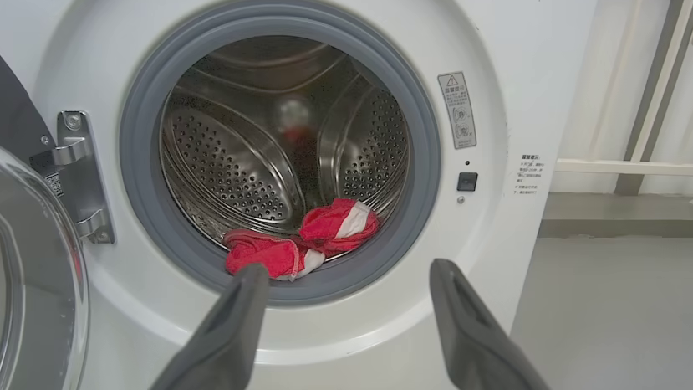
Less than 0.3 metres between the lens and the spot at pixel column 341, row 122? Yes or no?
No
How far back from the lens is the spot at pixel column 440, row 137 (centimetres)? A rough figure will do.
42 centimetres
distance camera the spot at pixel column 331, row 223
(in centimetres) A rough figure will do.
53 centimetres
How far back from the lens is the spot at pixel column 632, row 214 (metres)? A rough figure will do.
1.32 metres
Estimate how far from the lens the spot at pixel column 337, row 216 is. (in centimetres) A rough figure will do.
53 centimetres
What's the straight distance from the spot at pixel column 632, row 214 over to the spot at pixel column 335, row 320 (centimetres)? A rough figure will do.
129 centimetres
